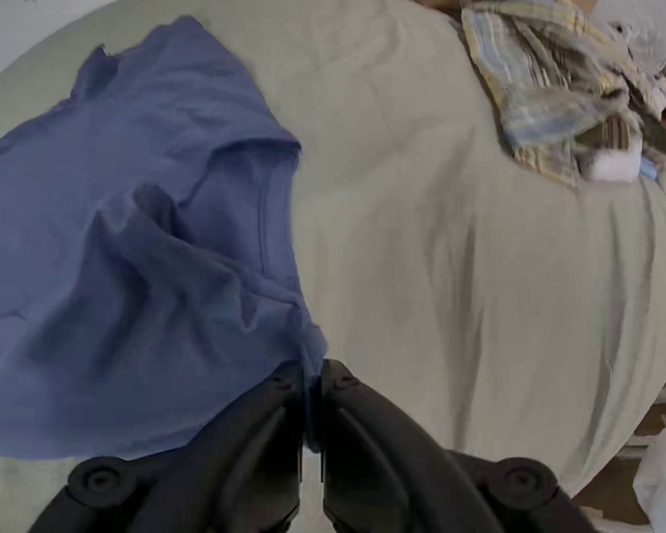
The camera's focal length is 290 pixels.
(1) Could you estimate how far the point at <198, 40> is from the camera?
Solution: About 24.0cm from the camera.
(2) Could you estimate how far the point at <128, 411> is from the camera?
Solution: About 11.5cm from the camera.
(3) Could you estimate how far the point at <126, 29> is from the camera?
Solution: About 29.8cm from the camera.
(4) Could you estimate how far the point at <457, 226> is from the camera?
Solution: About 17.1cm from the camera.
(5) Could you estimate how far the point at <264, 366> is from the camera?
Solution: About 13.2cm from the camera.
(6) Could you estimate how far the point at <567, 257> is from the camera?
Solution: About 16.8cm from the camera.
